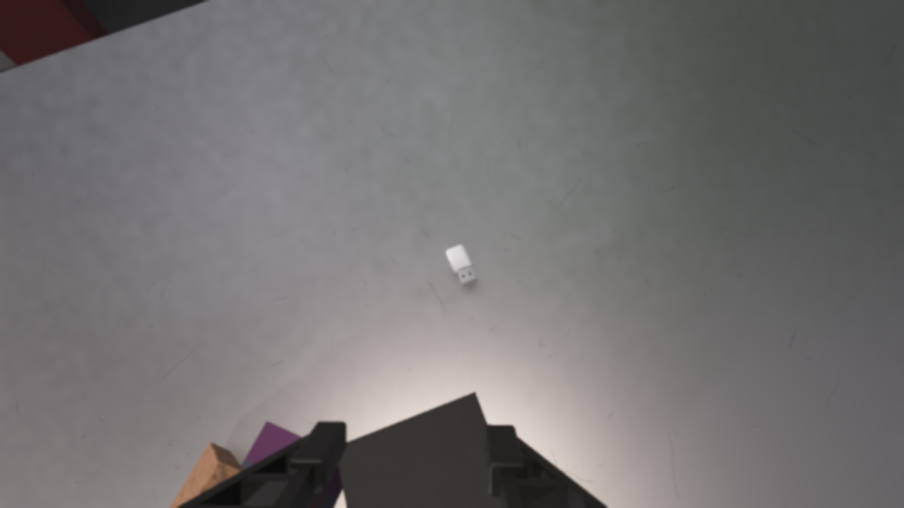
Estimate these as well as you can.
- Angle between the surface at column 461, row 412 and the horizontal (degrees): 0°
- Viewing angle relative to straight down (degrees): 34°
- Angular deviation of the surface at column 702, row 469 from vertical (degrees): 90°
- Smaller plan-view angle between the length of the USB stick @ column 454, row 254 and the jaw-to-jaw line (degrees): 69°
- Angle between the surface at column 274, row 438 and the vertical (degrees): 90°
